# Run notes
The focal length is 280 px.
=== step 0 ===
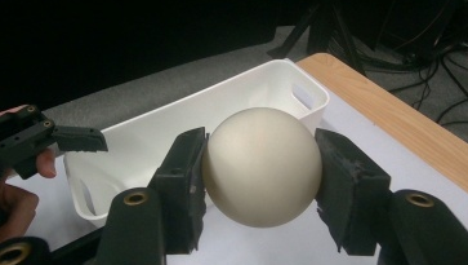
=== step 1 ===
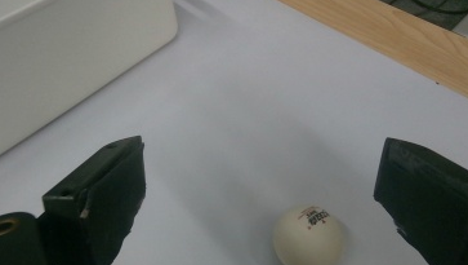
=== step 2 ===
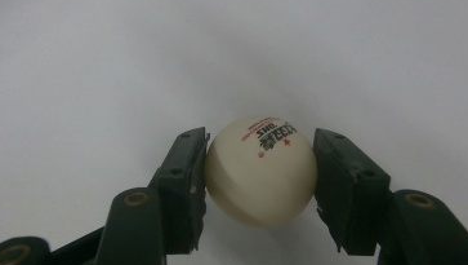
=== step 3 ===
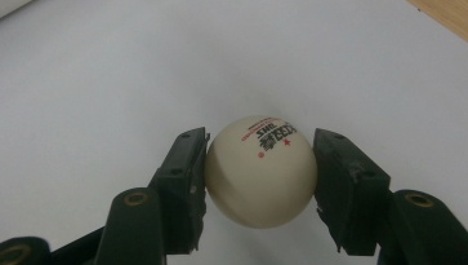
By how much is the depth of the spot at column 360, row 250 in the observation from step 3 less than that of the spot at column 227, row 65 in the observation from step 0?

1479 millimetres

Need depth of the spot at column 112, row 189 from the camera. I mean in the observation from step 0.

333 millimetres

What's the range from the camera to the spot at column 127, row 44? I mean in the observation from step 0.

1163 millimetres

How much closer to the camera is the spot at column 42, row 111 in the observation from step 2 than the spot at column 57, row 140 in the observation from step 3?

33 millimetres

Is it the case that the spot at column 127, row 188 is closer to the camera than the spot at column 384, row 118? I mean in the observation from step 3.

Yes

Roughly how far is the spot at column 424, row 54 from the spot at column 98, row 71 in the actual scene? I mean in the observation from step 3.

253 millimetres

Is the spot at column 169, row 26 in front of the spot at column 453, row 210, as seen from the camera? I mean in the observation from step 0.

No

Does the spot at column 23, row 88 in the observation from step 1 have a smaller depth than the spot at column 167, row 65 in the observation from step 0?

Yes

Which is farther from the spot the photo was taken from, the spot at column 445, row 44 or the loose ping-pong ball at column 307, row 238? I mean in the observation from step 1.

The spot at column 445, row 44

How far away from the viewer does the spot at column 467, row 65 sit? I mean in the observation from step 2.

166 millimetres

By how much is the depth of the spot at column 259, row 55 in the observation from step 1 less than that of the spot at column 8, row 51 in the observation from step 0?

709 millimetres

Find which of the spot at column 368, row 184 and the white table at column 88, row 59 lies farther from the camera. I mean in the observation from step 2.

The white table at column 88, row 59

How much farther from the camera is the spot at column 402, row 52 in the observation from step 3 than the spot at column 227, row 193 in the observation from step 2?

145 millimetres

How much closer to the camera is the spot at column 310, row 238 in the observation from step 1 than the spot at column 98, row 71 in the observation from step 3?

52 millimetres

